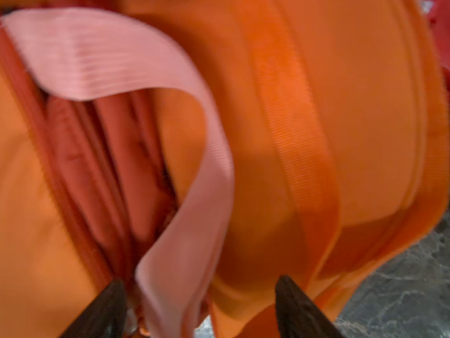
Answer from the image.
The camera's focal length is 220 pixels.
(1) How far away along the pointing direction is the strap seen at (92, 54) from the gripper fingertips, in centimeters? Return JSON.
Solution: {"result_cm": 5.8}
(2) So is the strap seen at (92, 54) left of the fingers, or right of them? Return JSON.
Solution: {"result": "left"}
(3) Tell me whether the strap seen at (92, 54) is above or below the gripper axis in the wrist view, and how far. Answer in centimeters. Return JSON. Use signs: + is down.
Solution: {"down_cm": -8.6}
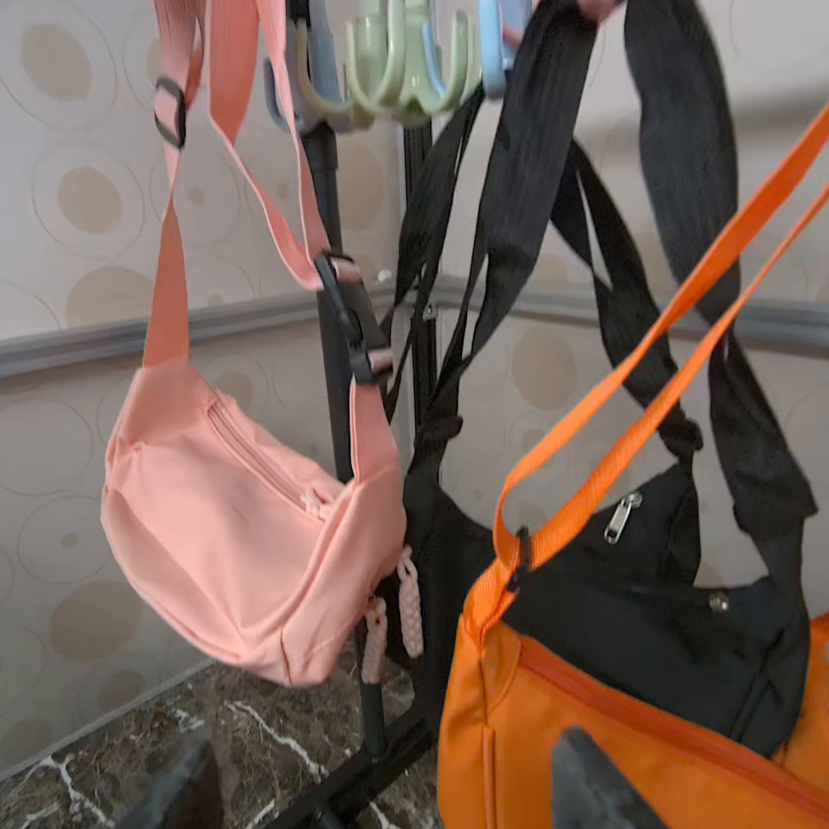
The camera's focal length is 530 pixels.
(4) How far away along the pointing direction is the pale green plastic hook seen at (374, 35) from the gripper fingertips, in centimeters? Return JSON.
Solution: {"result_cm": 26.5}
(5) So is the black bag seen at (706, 654) left of the fingers, or right of them? Return JSON.
Solution: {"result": "right"}
(6) Tell me whether the orange bag seen at (785, 823) is above or below the gripper axis in the wrist view, and how far. Answer in centimeters. Return JSON. Count down as positive.
Solution: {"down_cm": 14.9}
